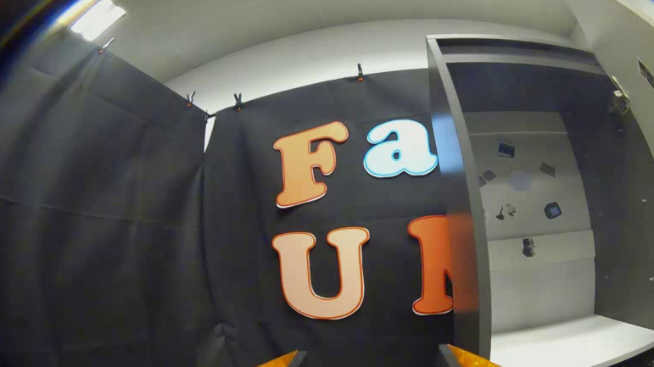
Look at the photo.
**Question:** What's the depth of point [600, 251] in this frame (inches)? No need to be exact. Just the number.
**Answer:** 14

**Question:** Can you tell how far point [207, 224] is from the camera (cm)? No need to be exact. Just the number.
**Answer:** 90

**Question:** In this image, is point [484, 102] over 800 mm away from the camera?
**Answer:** no

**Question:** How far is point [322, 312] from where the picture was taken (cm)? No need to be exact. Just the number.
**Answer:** 69

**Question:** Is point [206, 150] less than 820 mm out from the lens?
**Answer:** no

